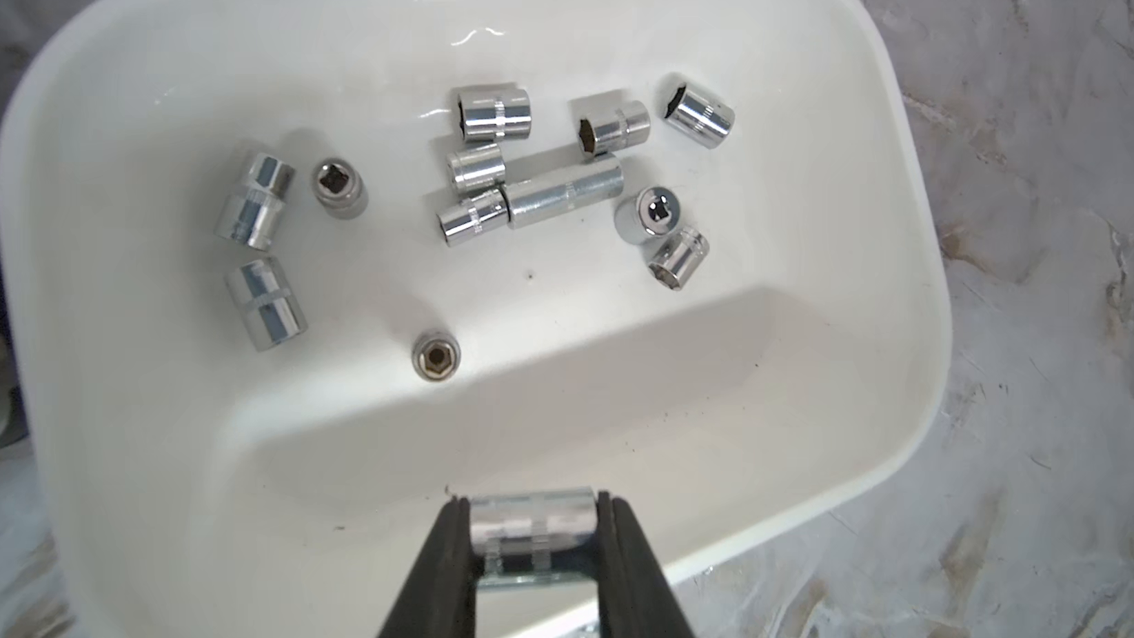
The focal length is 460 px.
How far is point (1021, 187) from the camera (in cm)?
25.3
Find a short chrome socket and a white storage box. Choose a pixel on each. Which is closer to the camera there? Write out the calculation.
Short chrome socket: pixel (531, 523), depth ≈ 8.4 cm
White storage box: pixel (913, 232), depth ≈ 14.9 cm
Depths: 8.4 < 14.9
Answer: short chrome socket
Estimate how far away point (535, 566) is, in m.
0.084
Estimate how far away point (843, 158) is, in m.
0.164
